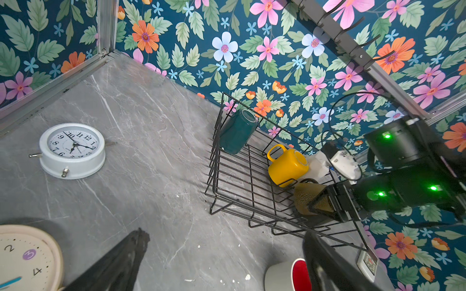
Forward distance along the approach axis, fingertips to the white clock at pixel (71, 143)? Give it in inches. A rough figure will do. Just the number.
7
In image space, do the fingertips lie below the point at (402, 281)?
no
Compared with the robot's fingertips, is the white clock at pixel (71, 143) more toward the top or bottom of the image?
top
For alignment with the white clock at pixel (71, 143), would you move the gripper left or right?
left
